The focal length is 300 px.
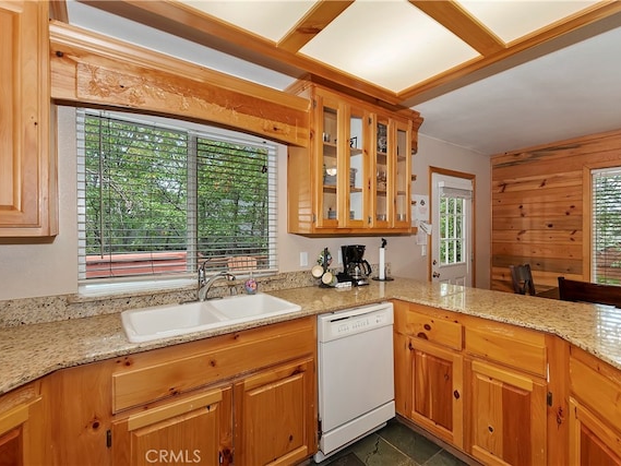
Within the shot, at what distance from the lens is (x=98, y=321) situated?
5.05ft

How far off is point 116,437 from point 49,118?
1290mm

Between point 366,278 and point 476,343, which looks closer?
point 476,343

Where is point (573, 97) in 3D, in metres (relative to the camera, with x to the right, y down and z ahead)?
(1.98, -1.02, 2.20)

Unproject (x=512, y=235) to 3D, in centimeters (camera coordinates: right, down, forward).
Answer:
(256, 3, 373)

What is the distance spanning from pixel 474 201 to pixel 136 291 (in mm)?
3635

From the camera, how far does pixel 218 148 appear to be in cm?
210

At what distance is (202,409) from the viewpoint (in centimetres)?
136

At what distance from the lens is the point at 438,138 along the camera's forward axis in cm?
324

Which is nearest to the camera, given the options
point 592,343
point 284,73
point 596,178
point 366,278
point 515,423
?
point 592,343

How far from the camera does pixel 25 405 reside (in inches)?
40.0

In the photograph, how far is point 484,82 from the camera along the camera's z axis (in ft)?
6.58

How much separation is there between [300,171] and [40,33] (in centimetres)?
141

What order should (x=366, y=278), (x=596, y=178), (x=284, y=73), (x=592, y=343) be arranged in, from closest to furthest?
1. (x=592, y=343)
2. (x=284, y=73)
3. (x=366, y=278)
4. (x=596, y=178)

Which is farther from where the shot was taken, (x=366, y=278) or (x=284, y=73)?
(x=366, y=278)

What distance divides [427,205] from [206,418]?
2.70 m

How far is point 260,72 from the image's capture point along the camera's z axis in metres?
1.93

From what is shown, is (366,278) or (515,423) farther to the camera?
(366,278)

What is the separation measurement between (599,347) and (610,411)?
0.22 m

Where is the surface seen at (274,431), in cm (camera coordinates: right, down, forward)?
(-18, 102, 156)

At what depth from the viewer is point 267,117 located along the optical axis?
1.93 meters

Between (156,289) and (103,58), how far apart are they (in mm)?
1187

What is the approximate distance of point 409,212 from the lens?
261cm
